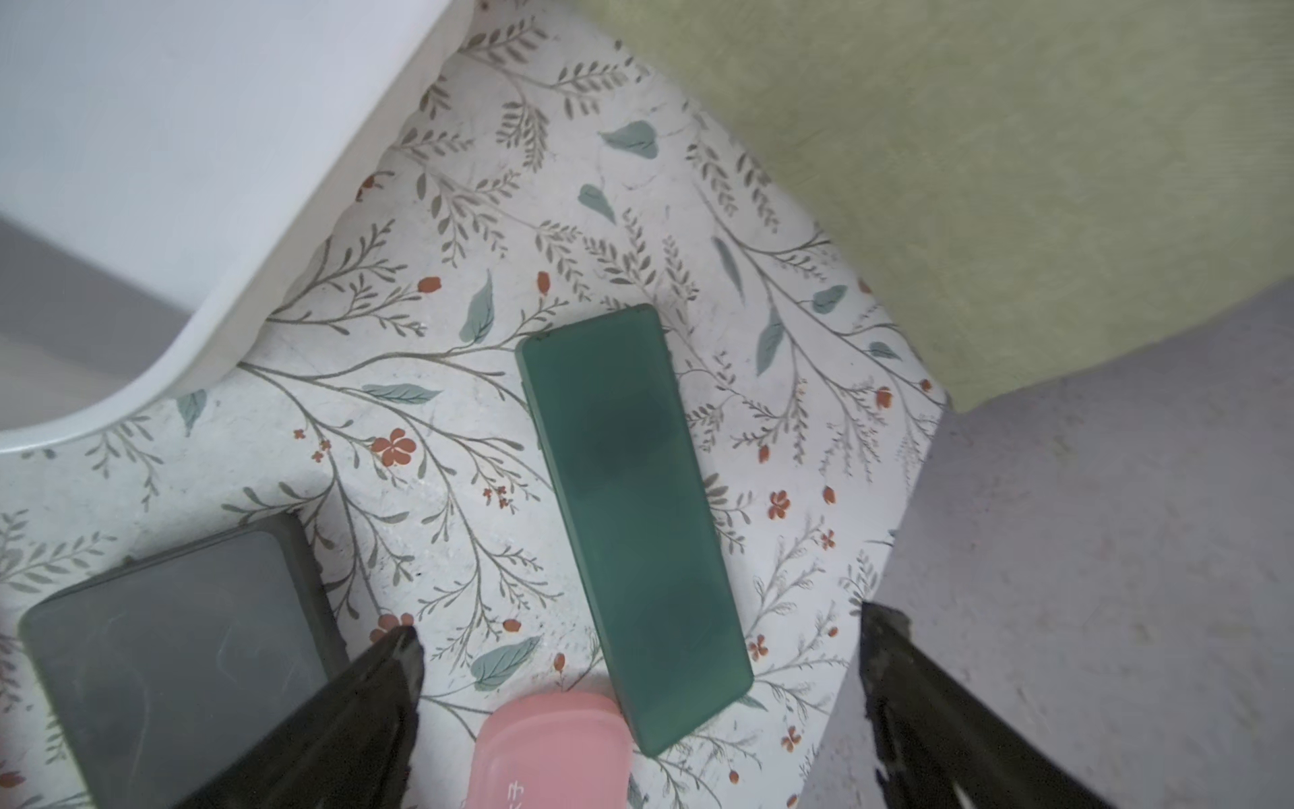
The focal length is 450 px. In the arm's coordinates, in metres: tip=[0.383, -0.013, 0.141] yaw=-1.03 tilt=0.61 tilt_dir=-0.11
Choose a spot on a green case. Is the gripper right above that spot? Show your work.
Green case: at (600, 383)
Spot straight below the gripper: (534, 508)
Offset right in the image ≈ 0.025 m
Offset up in the image ≈ 0.057 m
Image right, in the arm's axes = (cos(yaw), sin(yaw)) = (cos(-1.03), sin(-1.03)) = (0.515, -0.857)
Image up, in the arm's axes = (-sin(yaw), cos(yaw)) = (0.857, 0.515)
Move = offset right × image right + offset up × image up = 0.025 × (0.515, -0.857) + 0.057 × (0.857, 0.515) = (0.062, 0.008) m
Target = tip + move = (0.383, -0.013) + (0.062, 0.008) = (0.445, -0.005) m
Distance to move = √(0.062² + 0.008²) = 0.063 m
Lined up (within 0.02 m)? 0.063 ≥ 0.02, so no
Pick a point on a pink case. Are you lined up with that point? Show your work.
Pink case: at (555, 743)
Spot straight below the gripper: (534, 508)
Offset right in the image ≈ 0.008 m
Offset up in the image ≈ -0.098 m
Image right, in the arm's axes = (cos(yaw), sin(yaw)) = (cos(-1.03), sin(-1.03)) = (0.515, -0.857)
Image up, in the arm's axes = (-sin(yaw), cos(yaw)) = (0.857, 0.515)
Move = offset right × image right + offset up × image up = 0.008 × (0.515, -0.857) + (-0.098) × (0.857, 0.515) = (-0.080, -0.057) m
Target = tip + move = (0.383, -0.013) + (-0.080, -0.057) = (0.303, -0.070) m
Distance to move = √((-0.080)² + (-0.057)²) = 0.098 m
Lined up (within 0.02 m)? 0.098 ≥ 0.02, so no
